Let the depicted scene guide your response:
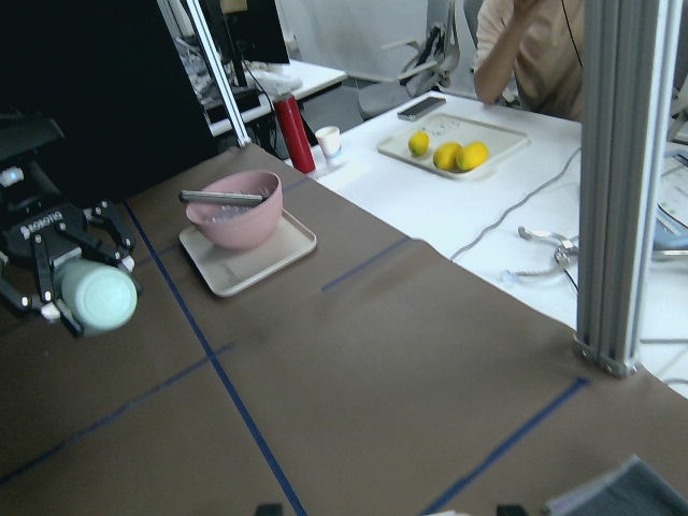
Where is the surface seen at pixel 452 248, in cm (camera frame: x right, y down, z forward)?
(21.6, -1.5, 100.6)

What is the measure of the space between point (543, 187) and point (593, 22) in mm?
732

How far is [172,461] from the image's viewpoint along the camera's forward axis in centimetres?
63.1

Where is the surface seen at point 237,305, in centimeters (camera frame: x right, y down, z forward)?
(-18.8, 8.6, 86.1)

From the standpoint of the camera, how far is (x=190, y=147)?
1.441 meters

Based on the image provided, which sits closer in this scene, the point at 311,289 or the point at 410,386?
the point at 410,386

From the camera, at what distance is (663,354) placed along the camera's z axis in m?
0.697

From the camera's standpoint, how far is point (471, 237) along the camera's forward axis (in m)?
1.019

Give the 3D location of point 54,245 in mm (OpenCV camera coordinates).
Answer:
(-284, -11, 485)

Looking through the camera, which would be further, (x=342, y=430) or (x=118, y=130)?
(x=118, y=130)

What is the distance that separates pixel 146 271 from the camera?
103.4cm

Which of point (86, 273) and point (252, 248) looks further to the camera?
point (252, 248)

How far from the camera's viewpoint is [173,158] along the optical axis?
142.4 cm

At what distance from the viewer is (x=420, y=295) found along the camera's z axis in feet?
2.518

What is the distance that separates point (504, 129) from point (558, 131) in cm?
13.7

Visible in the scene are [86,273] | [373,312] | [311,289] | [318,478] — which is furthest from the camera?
[311,289]

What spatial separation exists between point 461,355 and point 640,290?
0.230 meters

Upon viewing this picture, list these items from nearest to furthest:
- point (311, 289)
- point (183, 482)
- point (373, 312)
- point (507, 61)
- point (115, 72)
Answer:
point (183, 482)
point (373, 312)
point (311, 289)
point (115, 72)
point (507, 61)

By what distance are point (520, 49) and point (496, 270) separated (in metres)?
0.839

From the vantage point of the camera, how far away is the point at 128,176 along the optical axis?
1.369 m

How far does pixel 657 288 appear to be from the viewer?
79.5cm

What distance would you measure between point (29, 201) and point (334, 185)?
92.7cm

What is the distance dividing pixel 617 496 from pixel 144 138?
1.325 metres
